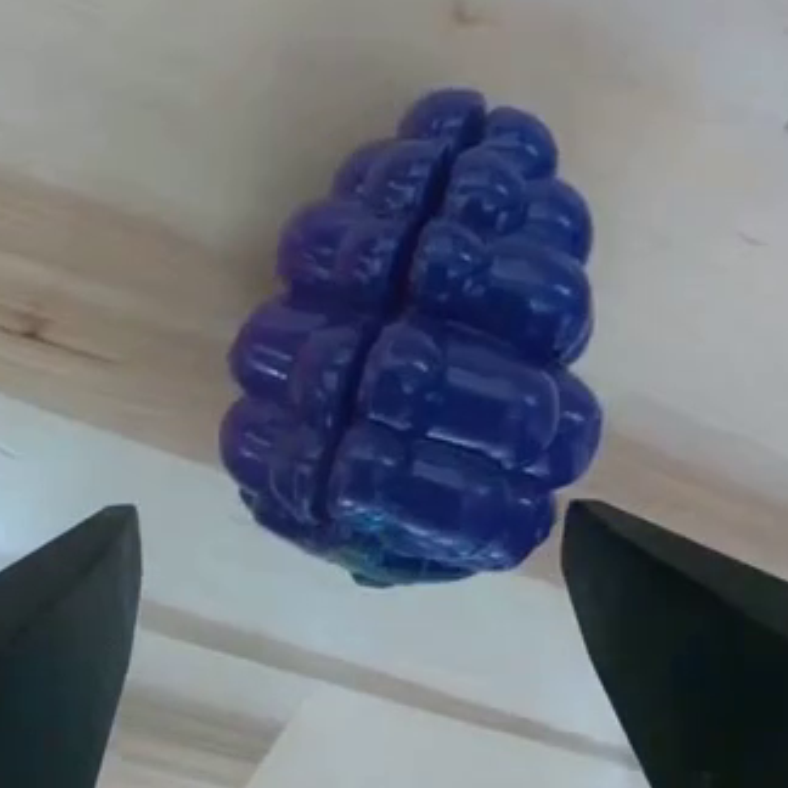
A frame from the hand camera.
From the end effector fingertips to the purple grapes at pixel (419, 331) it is 33 millimeters.
